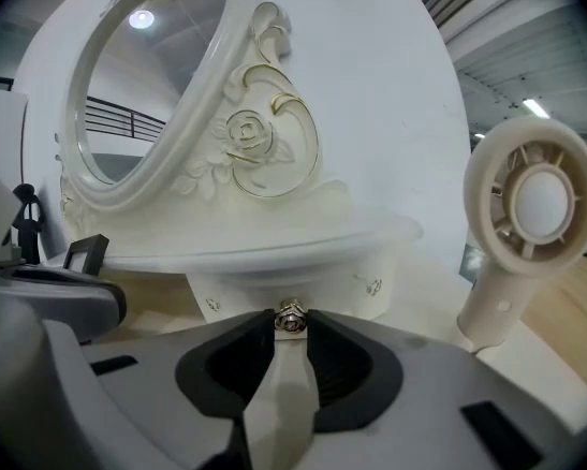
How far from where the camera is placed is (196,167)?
189mm

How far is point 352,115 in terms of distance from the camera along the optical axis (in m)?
0.181

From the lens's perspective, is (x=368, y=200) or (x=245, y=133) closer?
(x=245, y=133)

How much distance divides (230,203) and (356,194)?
0.170 metres

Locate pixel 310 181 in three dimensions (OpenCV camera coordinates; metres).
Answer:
(0.021, -0.066, 0.193)

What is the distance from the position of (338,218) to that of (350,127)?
0.407 ft

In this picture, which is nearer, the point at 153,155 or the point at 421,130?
the point at 153,155

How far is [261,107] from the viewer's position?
0.548ft

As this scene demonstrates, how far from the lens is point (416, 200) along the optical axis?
0.224m

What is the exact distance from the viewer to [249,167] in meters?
0.186

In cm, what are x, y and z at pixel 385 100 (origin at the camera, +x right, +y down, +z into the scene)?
(13.7, -19.8, 17.9)

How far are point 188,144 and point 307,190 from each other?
6.69 inches

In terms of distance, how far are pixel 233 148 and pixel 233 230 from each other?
10.6cm

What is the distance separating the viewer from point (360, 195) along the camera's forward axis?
0.210m

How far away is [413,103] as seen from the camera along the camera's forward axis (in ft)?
0.599

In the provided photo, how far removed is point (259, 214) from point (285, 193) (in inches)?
1.74

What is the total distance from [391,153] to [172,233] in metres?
0.350

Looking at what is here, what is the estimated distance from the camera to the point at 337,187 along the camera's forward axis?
20.0cm

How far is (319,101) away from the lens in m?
0.171

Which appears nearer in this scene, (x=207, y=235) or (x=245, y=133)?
(x=245, y=133)

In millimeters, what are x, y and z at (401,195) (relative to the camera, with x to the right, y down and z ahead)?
(167, -60, 220)
